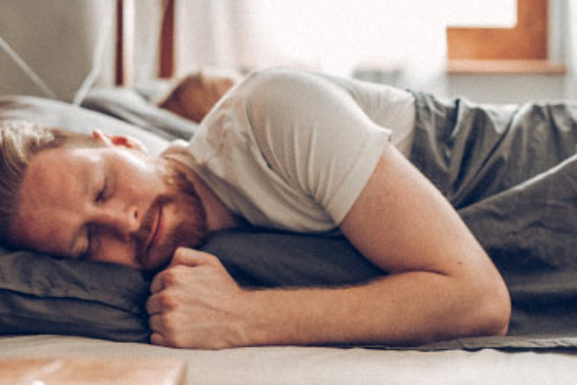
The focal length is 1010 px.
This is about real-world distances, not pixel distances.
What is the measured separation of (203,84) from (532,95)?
4.58 ft

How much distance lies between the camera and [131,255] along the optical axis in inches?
48.0

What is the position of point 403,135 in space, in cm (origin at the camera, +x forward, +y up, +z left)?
(142, 8, -16)

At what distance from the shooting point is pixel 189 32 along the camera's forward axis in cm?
282

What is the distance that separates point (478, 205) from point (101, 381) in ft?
2.55

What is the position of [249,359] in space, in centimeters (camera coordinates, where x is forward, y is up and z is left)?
(110, -18, 4)

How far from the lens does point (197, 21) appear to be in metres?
2.82

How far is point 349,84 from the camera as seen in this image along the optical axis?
1480mm

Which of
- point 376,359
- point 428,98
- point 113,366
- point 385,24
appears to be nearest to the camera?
point 113,366

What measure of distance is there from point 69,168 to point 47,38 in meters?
1.90

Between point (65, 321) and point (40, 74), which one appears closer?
point (65, 321)

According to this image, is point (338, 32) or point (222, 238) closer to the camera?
point (222, 238)

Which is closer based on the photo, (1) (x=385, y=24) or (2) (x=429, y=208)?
(2) (x=429, y=208)

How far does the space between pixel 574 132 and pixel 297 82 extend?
47 centimetres

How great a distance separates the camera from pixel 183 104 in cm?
191

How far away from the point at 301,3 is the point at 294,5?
18 millimetres

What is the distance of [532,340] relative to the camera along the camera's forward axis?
1.19m

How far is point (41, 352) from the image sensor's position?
3.63 ft

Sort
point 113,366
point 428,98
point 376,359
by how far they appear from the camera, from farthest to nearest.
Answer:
1. point 428,98
2. point 376,359
3. point 113,366

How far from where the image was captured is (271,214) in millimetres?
1274

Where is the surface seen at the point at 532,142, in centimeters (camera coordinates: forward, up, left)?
(145, 7, -35)

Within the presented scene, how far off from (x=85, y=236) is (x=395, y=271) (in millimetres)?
367

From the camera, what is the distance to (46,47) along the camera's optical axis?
2942 mm
